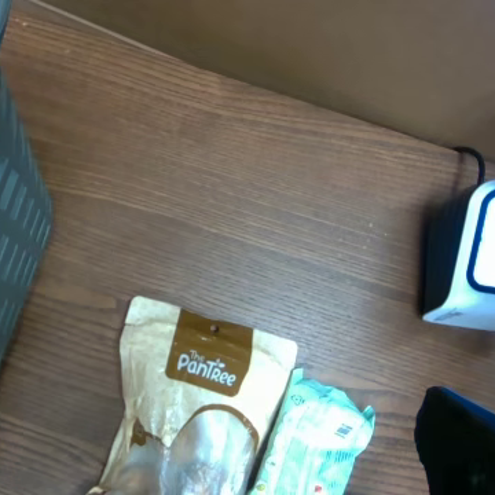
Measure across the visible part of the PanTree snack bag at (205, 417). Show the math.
Physical size ~ 12.2 cm
Opposite edges: (124, 397), (266, 432)
Size in pixels = sqrt((266 - 124)**2 + (432 - 397)**2) = 146 px
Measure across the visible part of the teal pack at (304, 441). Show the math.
Physical size ~ 7.3 cm
Opposite edges: (273, 430), (353, 459)
Size in pixels = sqrt((353 - 273)**2 + (459 - 430)**2) = 85 px
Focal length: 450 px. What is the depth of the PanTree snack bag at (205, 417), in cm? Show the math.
Distance from the camera = focal length * physical size / size in pixels = 450 * 12.2 / 146 = 37.6 cm
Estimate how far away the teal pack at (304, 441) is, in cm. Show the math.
Distance from the camera = focal length * physical size / size in pixels = 450 * 7.3 / 85 = 38.6 cm
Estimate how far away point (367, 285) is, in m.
0.425
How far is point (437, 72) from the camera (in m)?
0.379
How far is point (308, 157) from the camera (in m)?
0.450
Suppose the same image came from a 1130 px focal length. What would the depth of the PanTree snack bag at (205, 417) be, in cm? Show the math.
Distance from the camera = focal length * physical size / size in pixels = 1130 * 12.2 / 146 = 94.4 cm
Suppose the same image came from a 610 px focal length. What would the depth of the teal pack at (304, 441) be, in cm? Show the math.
Distance from the camera = focal length * physical size / size in pixels = 610 * 7.3 / 85 = 52.4 cm
